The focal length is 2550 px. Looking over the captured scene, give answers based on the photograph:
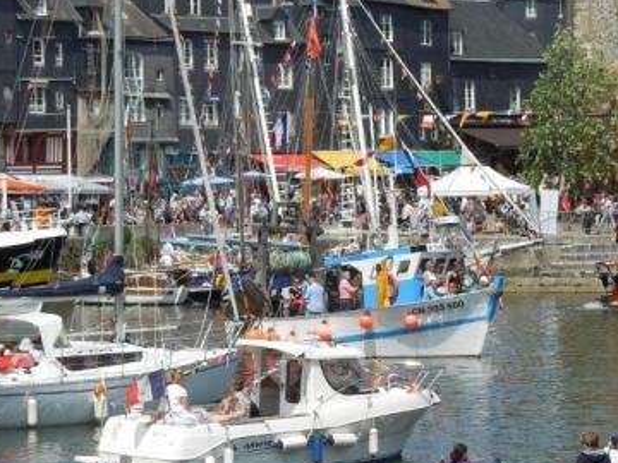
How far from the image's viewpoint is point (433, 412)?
1977 inches

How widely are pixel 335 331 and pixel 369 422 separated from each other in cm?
1803

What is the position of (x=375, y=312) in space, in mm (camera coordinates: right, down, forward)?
(1545, 1906, 59624)

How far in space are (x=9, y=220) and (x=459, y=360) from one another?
2086cm

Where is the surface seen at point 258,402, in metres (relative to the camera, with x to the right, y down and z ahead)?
(-0.82, 2.77, 41.38)

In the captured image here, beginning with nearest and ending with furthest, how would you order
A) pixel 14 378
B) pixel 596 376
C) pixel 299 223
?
1. pixel 14 378
2. pixel 596 376
3. pixel 299 223

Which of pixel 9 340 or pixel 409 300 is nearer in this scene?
pixel 9 340

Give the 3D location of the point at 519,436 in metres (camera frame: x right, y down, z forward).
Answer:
(3.84, 3.74, 46.53)

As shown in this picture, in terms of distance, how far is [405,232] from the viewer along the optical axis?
257 feet

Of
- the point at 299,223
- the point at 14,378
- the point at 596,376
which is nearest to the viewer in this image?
the point at 14,378

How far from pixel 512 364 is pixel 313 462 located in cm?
2040

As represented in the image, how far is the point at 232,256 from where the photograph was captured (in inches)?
3004

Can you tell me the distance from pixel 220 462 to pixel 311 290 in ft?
62.5

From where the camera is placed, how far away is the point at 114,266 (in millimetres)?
49313

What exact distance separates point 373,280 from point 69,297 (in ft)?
29.6

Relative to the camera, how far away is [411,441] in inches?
1787

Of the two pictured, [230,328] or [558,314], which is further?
[558,314]

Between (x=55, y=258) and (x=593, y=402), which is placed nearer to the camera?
(x=593, y=402)

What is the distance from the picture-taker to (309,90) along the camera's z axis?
2602 inches

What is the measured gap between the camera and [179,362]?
47.4 metres

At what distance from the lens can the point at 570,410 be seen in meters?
50.8

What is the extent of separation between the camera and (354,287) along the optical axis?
201 feet

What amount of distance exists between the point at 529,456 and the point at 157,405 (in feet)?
21.6
